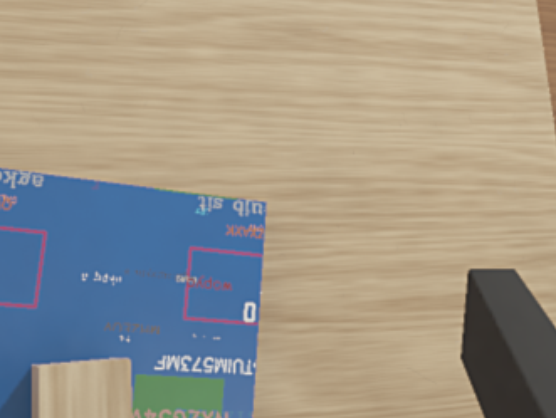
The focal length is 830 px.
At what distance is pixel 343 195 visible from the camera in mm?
498

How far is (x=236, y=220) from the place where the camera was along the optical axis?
0.453 meters

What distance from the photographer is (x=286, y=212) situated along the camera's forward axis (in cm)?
48.4

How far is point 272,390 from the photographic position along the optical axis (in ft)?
1.524

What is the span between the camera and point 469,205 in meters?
0.527

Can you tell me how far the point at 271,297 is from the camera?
0.472 m

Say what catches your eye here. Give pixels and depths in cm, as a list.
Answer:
- book [81,303]: 41.9 cm
- block [81,415]: 36.6 cm

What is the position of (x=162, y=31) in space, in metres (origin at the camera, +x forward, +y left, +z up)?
(0.475, 0.067, 0.103)

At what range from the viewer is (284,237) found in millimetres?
481

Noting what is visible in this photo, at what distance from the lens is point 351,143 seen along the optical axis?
1.658 feet

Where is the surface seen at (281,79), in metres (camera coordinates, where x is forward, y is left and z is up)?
(0.496, -0.002, 0.078)
